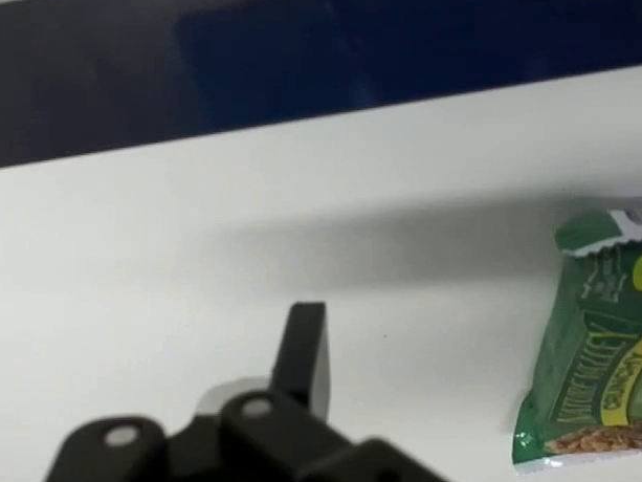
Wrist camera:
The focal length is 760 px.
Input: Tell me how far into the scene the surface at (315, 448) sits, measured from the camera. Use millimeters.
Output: The camera is 102 mm from the surface at (315, 448).
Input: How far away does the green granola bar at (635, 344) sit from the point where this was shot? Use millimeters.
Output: Roughly 189 mm from the viewpoint.
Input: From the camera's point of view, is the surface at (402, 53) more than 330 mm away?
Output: nope
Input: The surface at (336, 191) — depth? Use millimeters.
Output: Maybe 183 mm.
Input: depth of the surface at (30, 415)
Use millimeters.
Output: About 273 mm.
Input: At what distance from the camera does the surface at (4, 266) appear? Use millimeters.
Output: 208 mm from the camera.
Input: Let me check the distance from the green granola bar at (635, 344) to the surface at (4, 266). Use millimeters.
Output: Looks like 164 mm.
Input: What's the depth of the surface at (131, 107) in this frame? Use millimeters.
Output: Somewhere near 184 mm.
